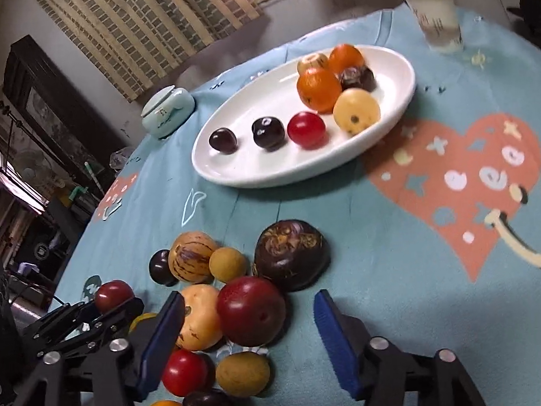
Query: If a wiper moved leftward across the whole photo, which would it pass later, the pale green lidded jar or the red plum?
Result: the pale green lidded jar
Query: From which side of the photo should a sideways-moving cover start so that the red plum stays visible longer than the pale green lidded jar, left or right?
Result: left
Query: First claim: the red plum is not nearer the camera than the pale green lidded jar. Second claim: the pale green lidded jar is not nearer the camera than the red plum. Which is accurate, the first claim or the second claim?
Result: the second claim
